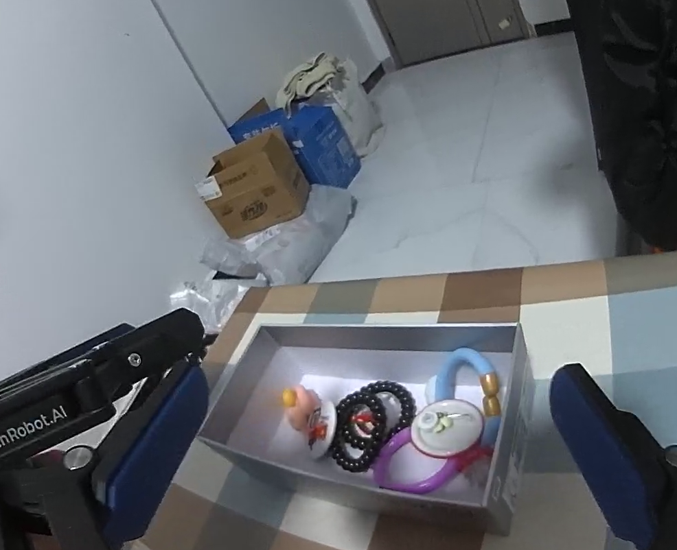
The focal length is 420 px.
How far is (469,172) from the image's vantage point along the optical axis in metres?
1.218

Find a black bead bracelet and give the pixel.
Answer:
(345,424)

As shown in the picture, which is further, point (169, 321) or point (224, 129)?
point (224, 129)

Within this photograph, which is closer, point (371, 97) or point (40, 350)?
point (40, 350)

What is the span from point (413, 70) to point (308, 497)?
8.016 ft

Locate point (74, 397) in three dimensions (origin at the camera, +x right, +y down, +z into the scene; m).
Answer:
(-0.084, 0.040, 0.111)

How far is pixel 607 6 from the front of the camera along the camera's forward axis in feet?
0.838

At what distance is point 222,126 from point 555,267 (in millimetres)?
1307

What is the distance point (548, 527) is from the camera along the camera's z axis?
0.545ft

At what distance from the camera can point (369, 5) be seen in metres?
2.127

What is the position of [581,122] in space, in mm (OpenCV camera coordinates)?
(778, -488, 1137)

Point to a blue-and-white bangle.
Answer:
(462,359)

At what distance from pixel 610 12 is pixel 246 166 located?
995 millimetres

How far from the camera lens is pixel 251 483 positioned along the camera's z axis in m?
0.273

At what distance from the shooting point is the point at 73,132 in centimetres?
90.6

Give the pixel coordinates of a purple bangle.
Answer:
(404, 468)

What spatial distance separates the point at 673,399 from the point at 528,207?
90.0 centimetres

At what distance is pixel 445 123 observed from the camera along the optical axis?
1536 millimetres

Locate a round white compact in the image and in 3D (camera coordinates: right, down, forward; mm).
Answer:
[445,428], at (57, 86, 218)

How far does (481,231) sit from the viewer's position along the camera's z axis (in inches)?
39.47

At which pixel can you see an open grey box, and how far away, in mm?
(384, 339), 251 mm

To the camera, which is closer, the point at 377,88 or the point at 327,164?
the point at 327,164
